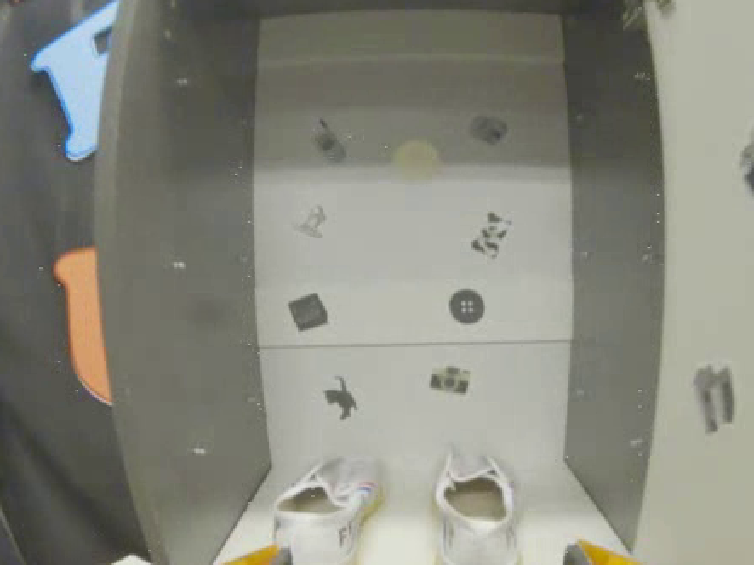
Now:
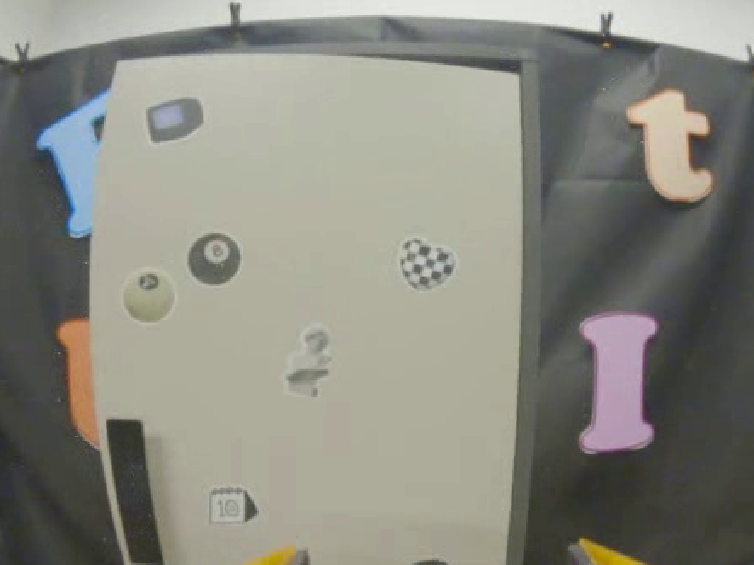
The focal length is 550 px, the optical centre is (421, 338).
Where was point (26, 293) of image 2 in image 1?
[18, 230]
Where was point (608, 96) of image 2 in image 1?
hidden
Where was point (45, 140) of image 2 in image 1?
[39, 62]
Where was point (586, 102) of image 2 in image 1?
hidden
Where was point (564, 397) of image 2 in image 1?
hidden
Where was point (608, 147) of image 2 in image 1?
hidden
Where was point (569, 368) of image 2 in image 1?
hidden
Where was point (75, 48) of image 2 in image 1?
out of view
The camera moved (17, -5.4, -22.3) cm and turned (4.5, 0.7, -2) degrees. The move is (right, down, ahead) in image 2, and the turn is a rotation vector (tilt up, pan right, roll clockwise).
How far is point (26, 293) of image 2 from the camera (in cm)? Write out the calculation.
Same point in image 1: (18, 230)
Lens distortion: too large to triangulate
Estimated depth ≈ 96.3 cm
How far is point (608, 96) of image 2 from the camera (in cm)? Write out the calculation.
Same point in image 1: hidden, so can't triangulate
Estimated depth ≈ 99.9 cm
